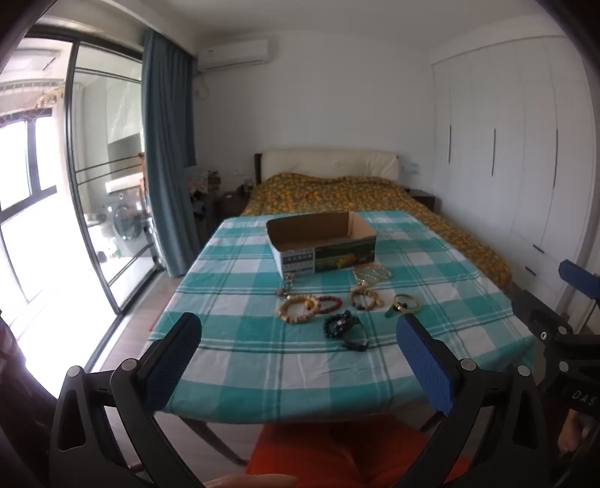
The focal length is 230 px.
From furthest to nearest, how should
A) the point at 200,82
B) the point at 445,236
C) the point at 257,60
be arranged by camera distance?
the point at 200,82 > the point at 257,60 > the point at 445,236

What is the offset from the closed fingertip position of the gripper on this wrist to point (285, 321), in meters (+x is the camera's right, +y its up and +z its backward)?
(-0.026, -0.112, -0.323)

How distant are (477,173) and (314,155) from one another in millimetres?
1876

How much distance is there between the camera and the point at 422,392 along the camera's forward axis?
28.2cm

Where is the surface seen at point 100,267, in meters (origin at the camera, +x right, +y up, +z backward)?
(-1.444, -0.134, -1.236)

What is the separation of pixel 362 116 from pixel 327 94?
1.682ft

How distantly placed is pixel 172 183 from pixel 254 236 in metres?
1.430

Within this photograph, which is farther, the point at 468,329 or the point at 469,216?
the point at 469,216

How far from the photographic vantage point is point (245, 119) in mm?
2425

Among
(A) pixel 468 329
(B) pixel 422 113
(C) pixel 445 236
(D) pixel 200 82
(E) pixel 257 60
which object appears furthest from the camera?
(B) pixel 422 113

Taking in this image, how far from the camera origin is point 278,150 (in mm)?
2518

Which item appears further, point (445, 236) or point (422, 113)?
point (422, 113)

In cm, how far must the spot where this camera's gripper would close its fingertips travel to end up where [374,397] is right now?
27.0

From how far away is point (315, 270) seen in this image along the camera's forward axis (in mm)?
603

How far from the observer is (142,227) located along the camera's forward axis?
1956 mm

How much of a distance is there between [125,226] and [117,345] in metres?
1.416

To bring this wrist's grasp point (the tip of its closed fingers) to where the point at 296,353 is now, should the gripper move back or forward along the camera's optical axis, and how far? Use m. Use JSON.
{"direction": "forward", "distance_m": 0.249}

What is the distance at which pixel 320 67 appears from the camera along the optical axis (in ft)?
7.075

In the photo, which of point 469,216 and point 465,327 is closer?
point 465,327

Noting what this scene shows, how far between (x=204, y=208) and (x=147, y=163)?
94.4 cm

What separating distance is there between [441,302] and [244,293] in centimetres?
47.4

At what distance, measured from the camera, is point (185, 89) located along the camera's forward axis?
2023 mm

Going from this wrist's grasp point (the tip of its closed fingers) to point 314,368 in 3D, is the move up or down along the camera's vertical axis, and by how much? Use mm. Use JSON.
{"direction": "down", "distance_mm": 163}

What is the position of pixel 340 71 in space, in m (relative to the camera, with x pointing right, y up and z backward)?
(0.517, 2.153, -2.176)

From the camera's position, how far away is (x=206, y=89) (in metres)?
2.204

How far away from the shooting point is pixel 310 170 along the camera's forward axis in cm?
253.4

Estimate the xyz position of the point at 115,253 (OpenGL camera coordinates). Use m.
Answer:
(-2.282, -0.061, -2.244)
